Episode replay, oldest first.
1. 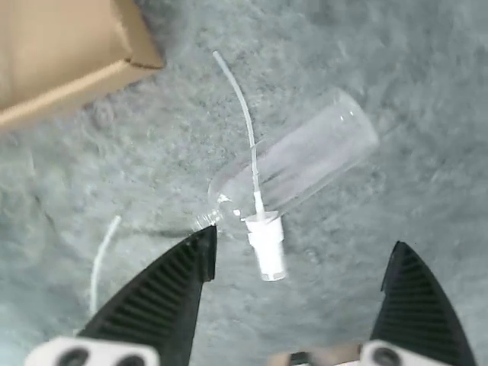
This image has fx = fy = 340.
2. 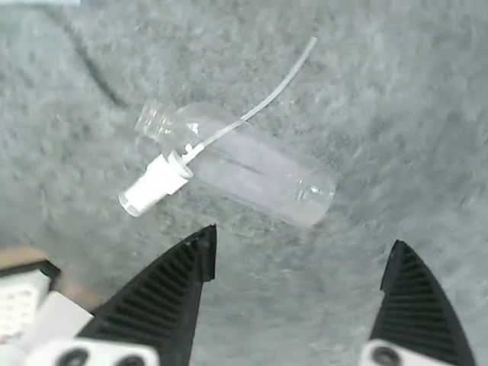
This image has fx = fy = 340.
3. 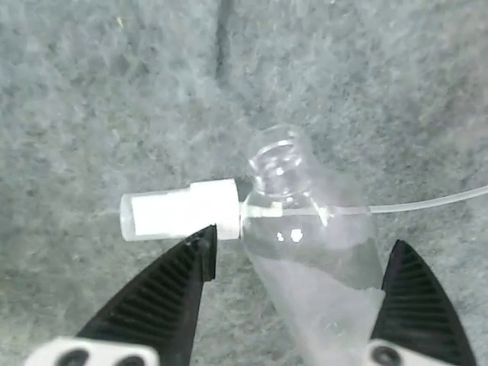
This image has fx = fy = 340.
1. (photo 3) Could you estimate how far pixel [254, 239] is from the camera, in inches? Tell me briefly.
Somewhere near 5.5 inches.
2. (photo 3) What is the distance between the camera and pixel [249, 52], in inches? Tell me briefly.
5.0 inches from the camera.
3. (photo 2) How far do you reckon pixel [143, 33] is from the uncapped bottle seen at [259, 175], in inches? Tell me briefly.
Just about 4.4 inches.
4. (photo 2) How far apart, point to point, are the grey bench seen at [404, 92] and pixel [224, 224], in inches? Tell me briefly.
Looks like 5.9 inches.
